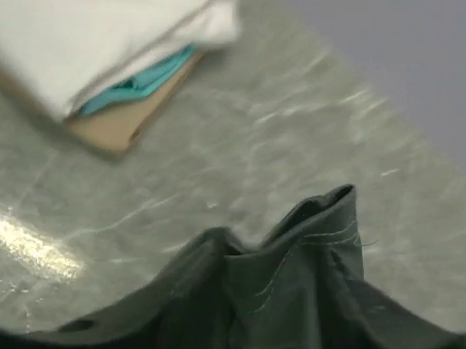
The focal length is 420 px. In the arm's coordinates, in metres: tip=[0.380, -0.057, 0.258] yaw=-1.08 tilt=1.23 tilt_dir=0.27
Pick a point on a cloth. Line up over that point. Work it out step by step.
Cloth: at (70, 18)
Spot straight below the gripper: (129, 291)
Error right in the image ≈ -0.080 m
Error up in the image ≈ 0.196 m
Image right, in the arm's axes = (cos(yaw), sin(yaw)) = (cos(-1.08), sin(-1.08)) = (0.471, -0.882)
Image up, in the arm's axes = (-sin(yaw), cos(yaw)) = (0.882, 0.471)
Move = error right × image right + error up × image up = -0.080 × (0.471, -0.882) + 0.196 × (0.882, 0.471) = (0.135, 0.163) m
New position = tip + move = (0.380, -0.057) + (0.135, 0.163) = (0.515, 0.106) m
Distance to move = √(0.135² + 0.163²) = 0.212 m
Lined up already (within 0.02 m)? 0.212 ≥ 0.02, so no
